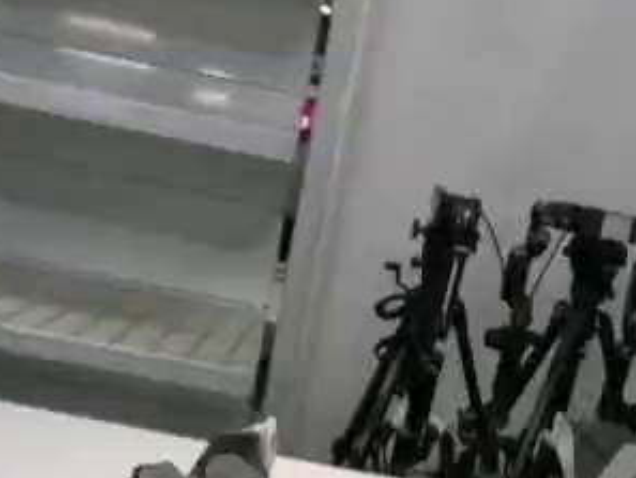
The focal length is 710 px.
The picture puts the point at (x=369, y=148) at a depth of 5.1 ft.
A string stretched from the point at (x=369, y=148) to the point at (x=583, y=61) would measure 1.7 ft.
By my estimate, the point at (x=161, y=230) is 4.8 ft from the camera.
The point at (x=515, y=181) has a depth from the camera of 5.1 ft.
